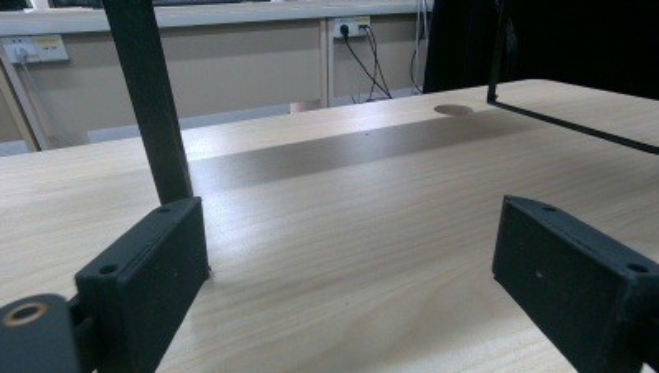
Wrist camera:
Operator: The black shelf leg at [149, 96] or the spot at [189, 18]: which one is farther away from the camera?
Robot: spot at [189, 18]
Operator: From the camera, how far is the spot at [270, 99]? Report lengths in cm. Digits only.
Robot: 140.5
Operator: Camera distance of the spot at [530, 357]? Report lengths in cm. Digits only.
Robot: 16.8
